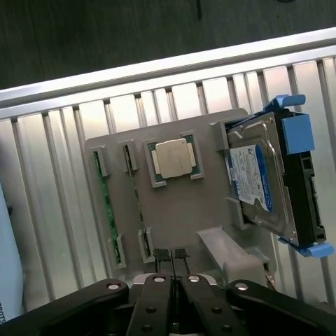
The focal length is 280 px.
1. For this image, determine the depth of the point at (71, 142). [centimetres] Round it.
35 centimetres.
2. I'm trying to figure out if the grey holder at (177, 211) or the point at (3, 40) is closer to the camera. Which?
The grey holder at (177, 211).
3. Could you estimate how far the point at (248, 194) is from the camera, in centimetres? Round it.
28 centimetres.
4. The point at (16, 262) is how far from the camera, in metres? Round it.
0.31 metres.
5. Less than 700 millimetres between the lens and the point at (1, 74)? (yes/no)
No.
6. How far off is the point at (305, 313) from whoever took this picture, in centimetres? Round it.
8 centimetres.
